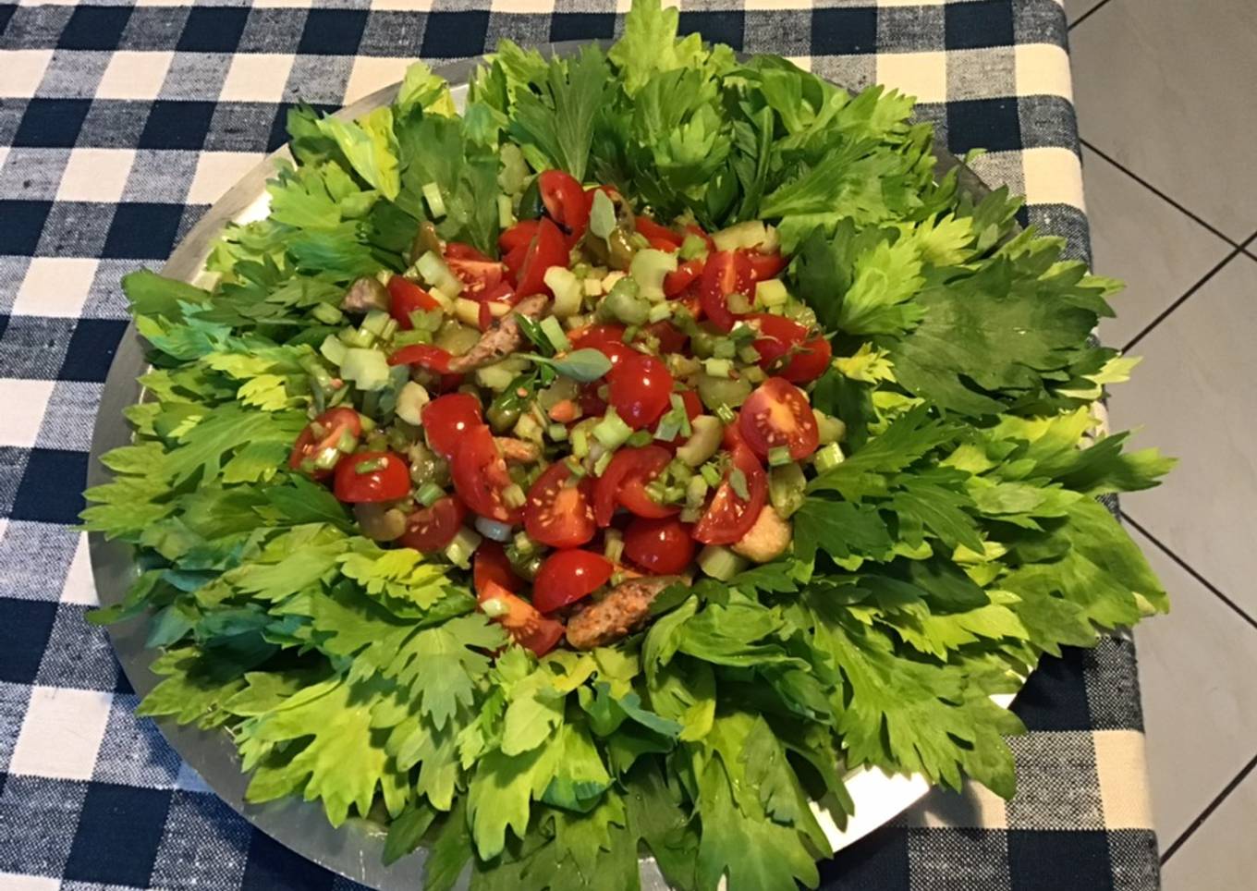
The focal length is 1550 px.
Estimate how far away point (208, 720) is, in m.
0.493
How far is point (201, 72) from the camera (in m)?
0.690
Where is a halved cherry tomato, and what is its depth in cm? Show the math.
Position in the image: (732, 504)
Opposite edges: (712, 543), (757, 458)
Apparent size = √((757 - 712)² + (543 - 458)²) = 96 px
Actual size ≈ 3.0 cm
Distance from the camera = focal length · actual size / apparent size = 1550 · 3.0 / 96 = 48.4 cm
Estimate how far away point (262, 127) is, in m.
0.672
